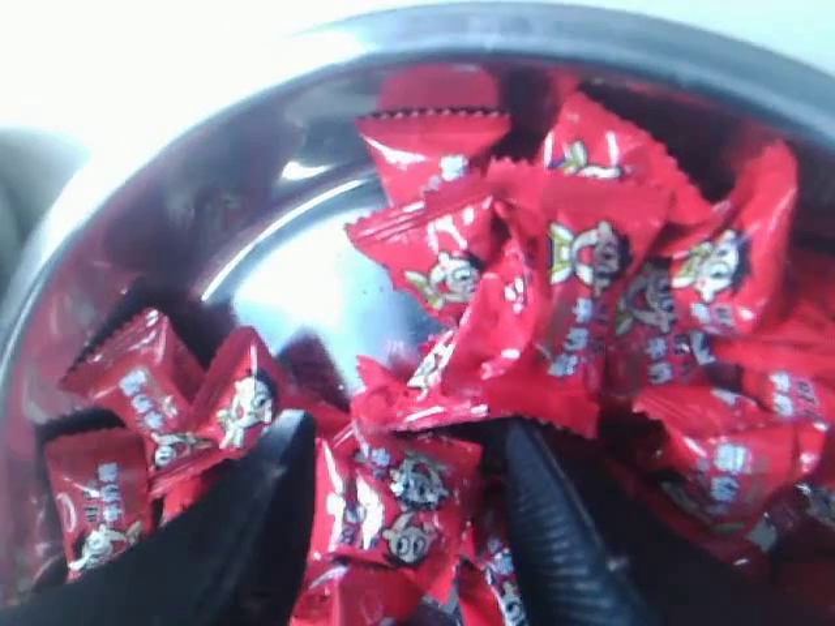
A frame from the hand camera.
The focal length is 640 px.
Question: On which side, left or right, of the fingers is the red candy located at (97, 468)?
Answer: left

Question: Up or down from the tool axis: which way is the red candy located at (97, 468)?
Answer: down

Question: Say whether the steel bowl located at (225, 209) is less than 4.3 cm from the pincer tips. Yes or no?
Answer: no

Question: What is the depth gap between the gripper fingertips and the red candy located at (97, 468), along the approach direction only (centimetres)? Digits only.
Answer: 3.3

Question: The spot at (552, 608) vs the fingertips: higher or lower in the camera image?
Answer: lower

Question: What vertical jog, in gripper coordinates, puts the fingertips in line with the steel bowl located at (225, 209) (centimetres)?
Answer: 3.8 up

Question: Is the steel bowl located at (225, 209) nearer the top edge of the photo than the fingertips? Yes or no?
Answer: yes

